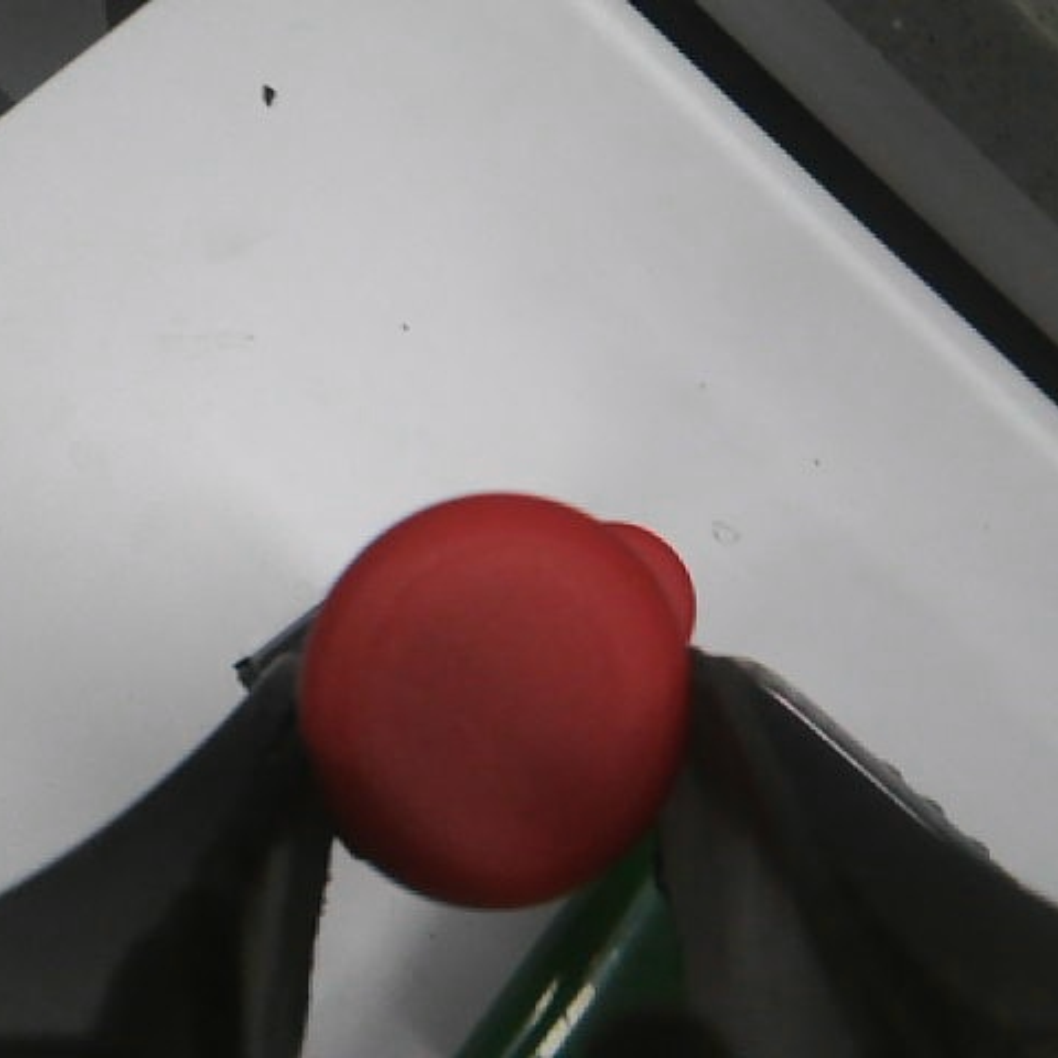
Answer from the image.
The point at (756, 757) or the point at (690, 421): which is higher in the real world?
point at (756, 757)
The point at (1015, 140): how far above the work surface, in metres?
0.065
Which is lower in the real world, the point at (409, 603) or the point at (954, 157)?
point at (954, 157)
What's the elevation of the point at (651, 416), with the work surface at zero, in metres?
0.000
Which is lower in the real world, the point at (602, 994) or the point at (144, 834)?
point at (602, 994)
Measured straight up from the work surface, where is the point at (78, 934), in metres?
0.221
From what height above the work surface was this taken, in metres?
0.297
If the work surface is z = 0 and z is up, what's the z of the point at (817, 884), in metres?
0.222
